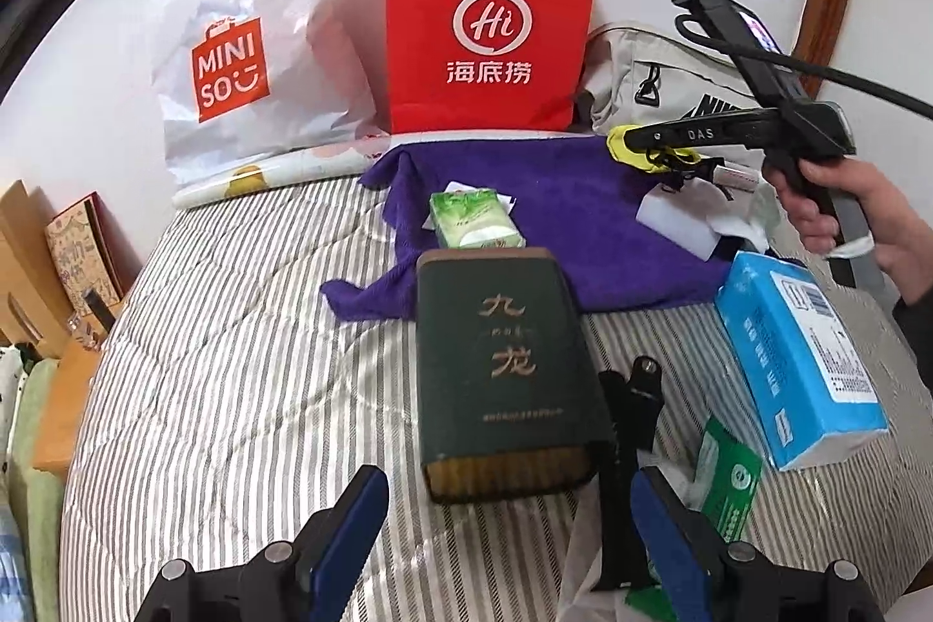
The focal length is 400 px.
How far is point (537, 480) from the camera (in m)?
0.176
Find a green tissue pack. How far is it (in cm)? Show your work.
Location: (468, 218)
Endpoints: (433, 220), (509, 217)
Apparent span = √((509 − 433)² + (220 − 217)²) = 76 px
Actual span ≈ 5.5 cm
Distance from the camera = focal length × actual span / apparent span = 400 × 5.5 / 76 = 28.9 cm
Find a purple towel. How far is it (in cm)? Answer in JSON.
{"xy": [575, 198], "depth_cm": 35.7}
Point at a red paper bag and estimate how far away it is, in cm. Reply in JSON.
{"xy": [521, 55], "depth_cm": 34.2}
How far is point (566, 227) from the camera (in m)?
0.327
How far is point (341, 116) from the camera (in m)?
0.327
